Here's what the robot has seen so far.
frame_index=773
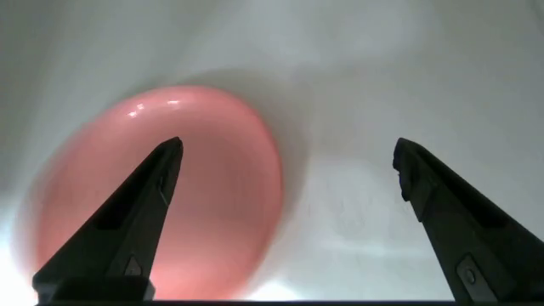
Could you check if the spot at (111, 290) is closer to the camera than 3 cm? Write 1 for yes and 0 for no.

0

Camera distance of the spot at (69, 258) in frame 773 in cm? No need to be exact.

Roughly 7 cm

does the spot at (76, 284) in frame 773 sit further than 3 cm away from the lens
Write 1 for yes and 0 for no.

1

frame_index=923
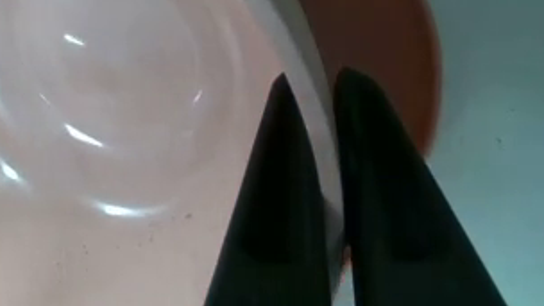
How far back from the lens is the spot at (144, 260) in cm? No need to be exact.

Roughly 16 cm

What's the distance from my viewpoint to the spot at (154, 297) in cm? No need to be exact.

Roughly 16 cm

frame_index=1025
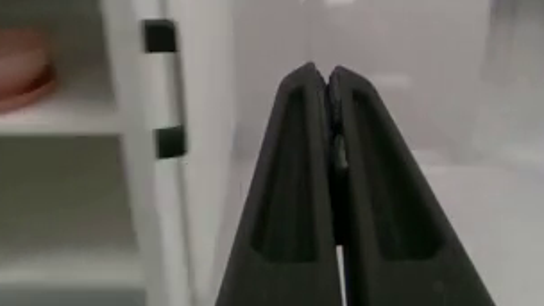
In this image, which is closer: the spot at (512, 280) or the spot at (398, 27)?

The spot at (512, 280)

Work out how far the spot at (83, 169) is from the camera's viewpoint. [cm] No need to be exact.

Roughly 108 cm

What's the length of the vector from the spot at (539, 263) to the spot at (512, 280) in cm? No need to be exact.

Roughly 7 cm

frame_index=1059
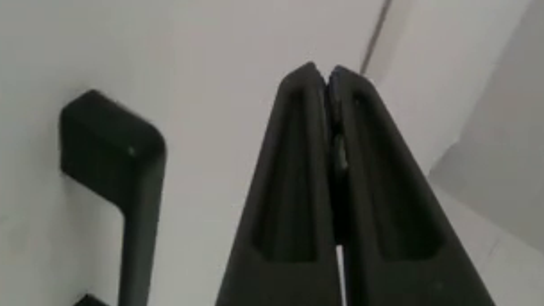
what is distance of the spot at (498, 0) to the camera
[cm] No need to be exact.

Roughly 72 cm

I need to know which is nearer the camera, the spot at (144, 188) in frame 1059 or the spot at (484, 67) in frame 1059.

The spot at (144, 188) in frame 1059

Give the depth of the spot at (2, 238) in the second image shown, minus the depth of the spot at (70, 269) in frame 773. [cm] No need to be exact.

11 cm

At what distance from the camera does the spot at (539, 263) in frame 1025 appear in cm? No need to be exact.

Roughly 110 cm

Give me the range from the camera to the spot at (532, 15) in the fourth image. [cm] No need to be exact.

Roughly 91 cm

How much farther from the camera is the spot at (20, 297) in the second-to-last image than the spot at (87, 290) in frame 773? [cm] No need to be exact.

90 cm

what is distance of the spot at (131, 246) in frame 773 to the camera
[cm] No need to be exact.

Roughly 7 cm

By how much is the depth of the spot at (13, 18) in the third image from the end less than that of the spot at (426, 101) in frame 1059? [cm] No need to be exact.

55 cm

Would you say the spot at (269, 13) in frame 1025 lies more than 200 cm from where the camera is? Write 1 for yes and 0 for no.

0

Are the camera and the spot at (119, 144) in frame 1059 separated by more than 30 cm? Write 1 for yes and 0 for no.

0

